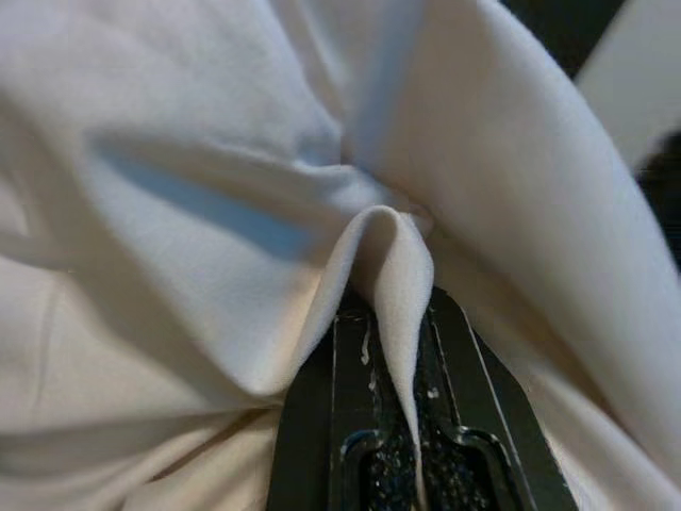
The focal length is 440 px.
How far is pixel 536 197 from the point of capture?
0.06m

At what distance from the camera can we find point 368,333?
69 mm

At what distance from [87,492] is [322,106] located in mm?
89

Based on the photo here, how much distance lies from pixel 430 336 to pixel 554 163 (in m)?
0.03

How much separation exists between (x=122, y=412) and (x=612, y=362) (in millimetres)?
86

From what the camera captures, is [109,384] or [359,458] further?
[109,384]

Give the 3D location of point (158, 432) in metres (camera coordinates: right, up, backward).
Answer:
(-0.036, -0.034, -0.083)

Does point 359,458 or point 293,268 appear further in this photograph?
point 293,268

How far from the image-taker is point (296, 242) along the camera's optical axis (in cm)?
7.8

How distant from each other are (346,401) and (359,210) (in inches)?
1.28

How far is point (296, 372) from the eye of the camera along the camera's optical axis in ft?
0.23

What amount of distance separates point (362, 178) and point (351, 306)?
0.02 meters

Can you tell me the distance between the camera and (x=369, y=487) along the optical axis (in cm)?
5.4

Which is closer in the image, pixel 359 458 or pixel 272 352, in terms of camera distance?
pixel 359 458

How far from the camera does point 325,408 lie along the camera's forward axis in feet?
0.21

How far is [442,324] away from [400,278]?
10 millimetres

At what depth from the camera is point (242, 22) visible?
0.221ft

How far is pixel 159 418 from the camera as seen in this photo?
0.08m

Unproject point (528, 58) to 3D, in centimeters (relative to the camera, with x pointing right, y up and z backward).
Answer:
(2.6, 2.8, -6.2)

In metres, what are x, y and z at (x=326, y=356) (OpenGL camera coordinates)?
(-0.003, -0.016, -0.069)

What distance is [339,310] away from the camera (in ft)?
0.24
